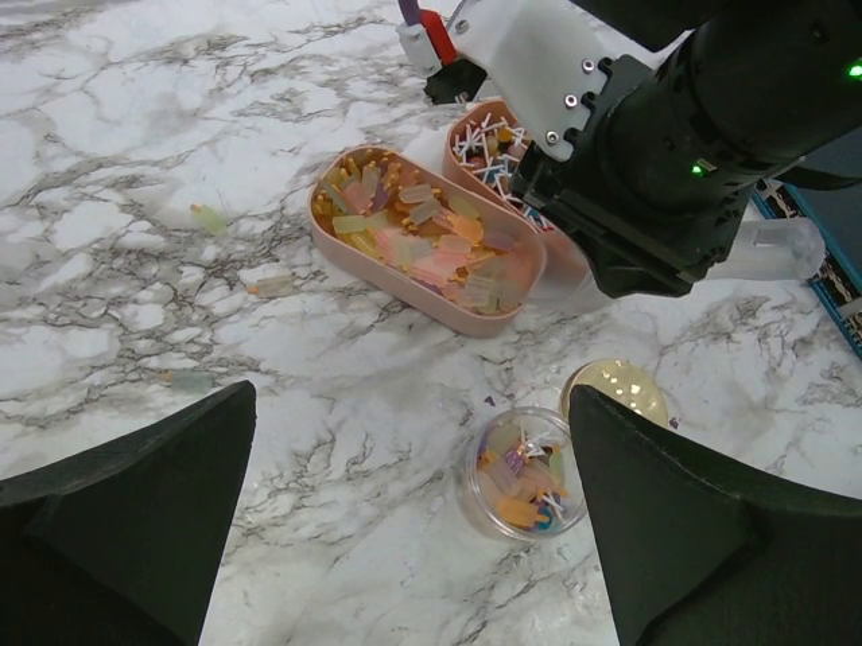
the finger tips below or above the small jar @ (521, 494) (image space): above
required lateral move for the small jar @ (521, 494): right
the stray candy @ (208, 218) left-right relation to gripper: left
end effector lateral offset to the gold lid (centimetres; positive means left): -15.0
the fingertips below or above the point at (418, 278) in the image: below
